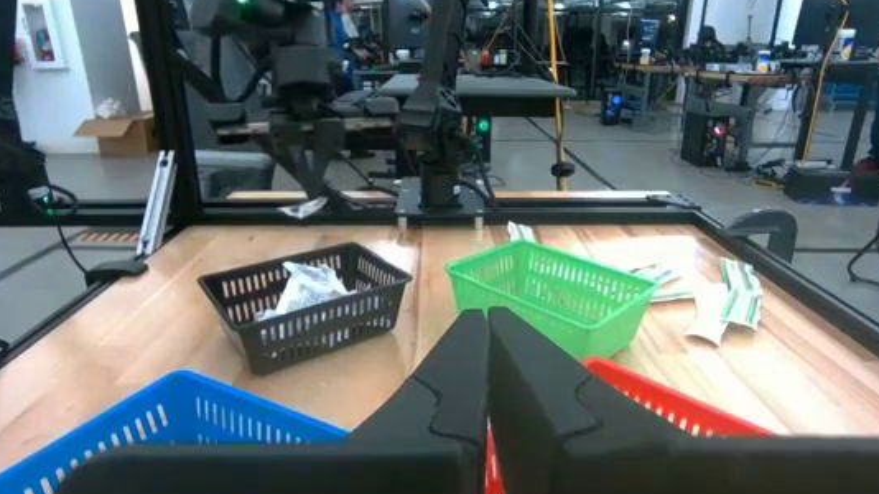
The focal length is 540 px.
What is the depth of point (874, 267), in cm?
254.7
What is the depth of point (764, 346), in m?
0.47
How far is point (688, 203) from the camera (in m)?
0.84
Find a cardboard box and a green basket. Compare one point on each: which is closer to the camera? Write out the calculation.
Cardboard box: pixel (125, 135), depth ≈ 400.0 cm
Green basket: pixel (583, 300), depth ≈ 50.1 cm
Depths: 50.1 < 400.0
Closer to the camera: green basket
